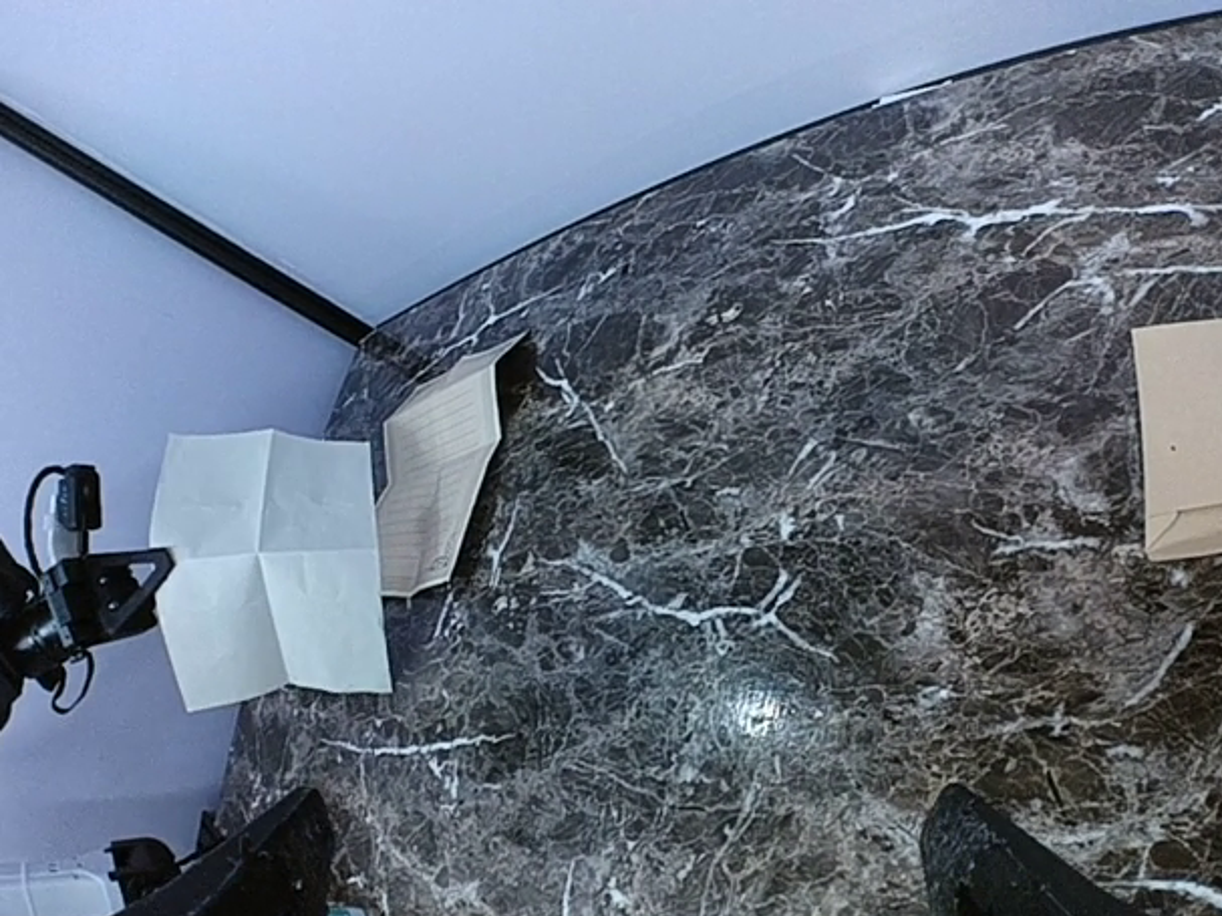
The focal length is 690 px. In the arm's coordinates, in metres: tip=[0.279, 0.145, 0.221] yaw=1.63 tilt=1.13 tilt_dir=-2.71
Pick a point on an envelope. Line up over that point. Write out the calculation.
Envelope: pixel (1214, 377)
Spot straight below the gripper: (955, 826)
Error right in the picture ≈ 0.165 m
Error up in the picture ≈ 0.151 m
Picture right, in the arm's axes = (cos(yaw), sin(yaw)) = (cos(1.63), sin(1.63)) = (-0.059, 0.998)
Picture up, in the arm's axes = (-sin(yaw), cos(yaw)) = (-0.998, -0.059)
Move = error right × picture right + error up × picture up = 0.165 × (-0.059, 0.998) + 0.151 × (-0.998, -0.059) = (-0.160, 0.156) m
New position = tip + move = (0.279, 0.145) + (-0.160, 0.156) = (0.119, 0.301) m
Distance to move = √((-0.160)² + 0.156²) = 0.223 m
Lined up before the move (within 0.02 m)? 0.223 ≥ 0.02, so no
